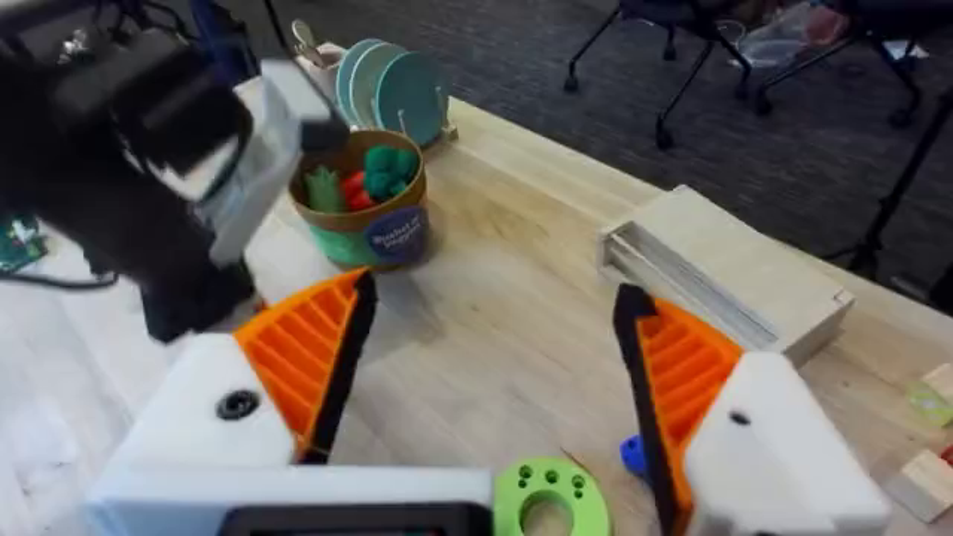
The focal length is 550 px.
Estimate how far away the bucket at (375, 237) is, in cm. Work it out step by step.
True span ≈ 13.1 cm
Opposite edges: (294, 199), (425, 199)
Span in the image = 425 - 294 = 131 px
Distance = focal length * true span / span in the image = 550 * 13.1 / 131 = 55.0 cm
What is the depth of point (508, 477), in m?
0.395
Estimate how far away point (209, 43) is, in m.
2.117
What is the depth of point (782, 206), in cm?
180.4
